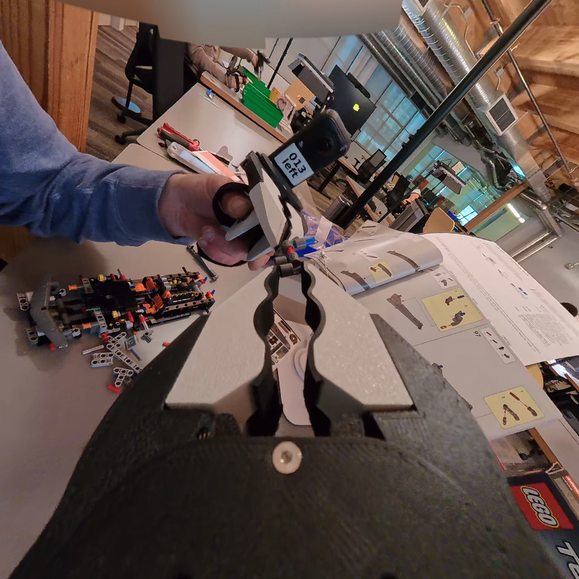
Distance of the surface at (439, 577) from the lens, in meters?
~0.036 meters.
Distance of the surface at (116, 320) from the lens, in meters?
~0.342 meters.
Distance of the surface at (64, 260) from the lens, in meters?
~0.374 meters.
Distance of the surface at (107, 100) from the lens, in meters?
~2.250 meters.
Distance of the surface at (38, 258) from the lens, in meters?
~0.356 meters.
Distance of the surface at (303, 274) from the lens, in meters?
~0.128 meters.
